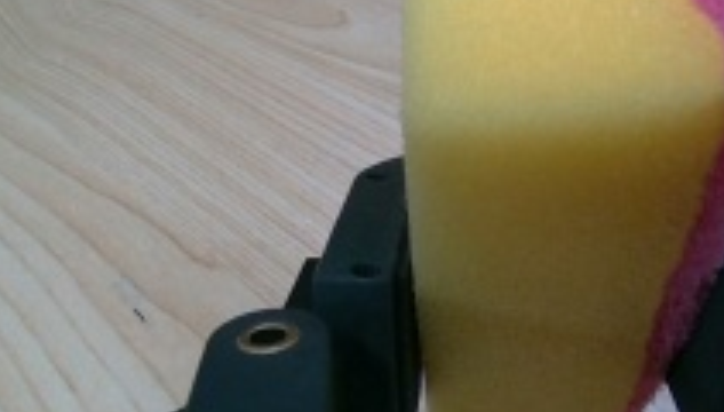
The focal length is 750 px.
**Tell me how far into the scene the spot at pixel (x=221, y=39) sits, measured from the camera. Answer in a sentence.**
The range from the camera to the spot at pixel (x=221, y=39) is 26.9 cm.

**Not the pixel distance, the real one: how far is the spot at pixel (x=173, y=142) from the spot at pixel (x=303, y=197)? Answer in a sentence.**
Measured in 3D, the distance from the spot at pixel (x=173, y=142) to the spot at pixel (x=303, y=197) is 5.1 cm.

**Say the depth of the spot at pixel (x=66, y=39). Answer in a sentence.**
Measured from the camera, the spot at pixel (x=66, y=39) is 28.5 cm away.

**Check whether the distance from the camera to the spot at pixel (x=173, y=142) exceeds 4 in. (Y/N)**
Y

